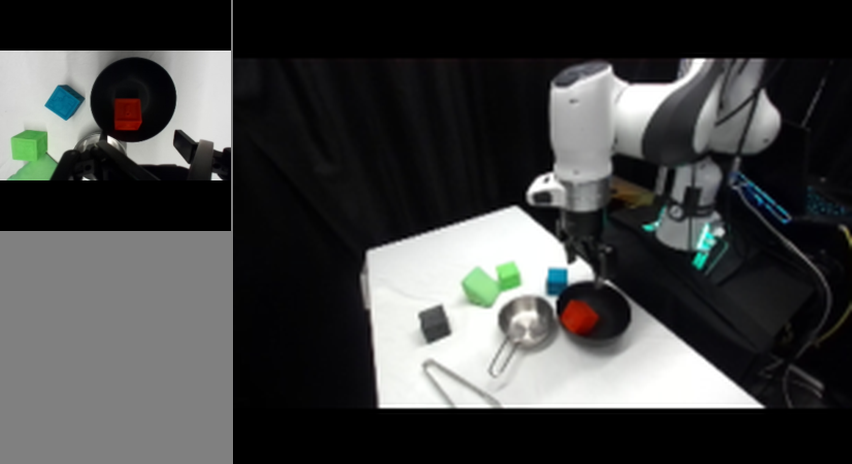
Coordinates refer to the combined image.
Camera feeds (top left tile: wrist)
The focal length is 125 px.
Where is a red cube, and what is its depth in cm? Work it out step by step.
Pixel: (127, 115)
Endpoints: (128, 98), (128, 130)
Size in pixels = 130 − 98 = 32 px
Real size ≈ 7.1 cm
Depth = focal length × real size / size in pixels = 125 × 7.1 / 32 = 27.7 cm
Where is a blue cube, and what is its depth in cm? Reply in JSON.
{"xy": [64, 102], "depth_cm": 26.4}
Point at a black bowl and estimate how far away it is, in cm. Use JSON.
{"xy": [155, 82], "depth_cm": 28.2}
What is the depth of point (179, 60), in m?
0.29
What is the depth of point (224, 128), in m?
0.33
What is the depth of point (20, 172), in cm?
30.1
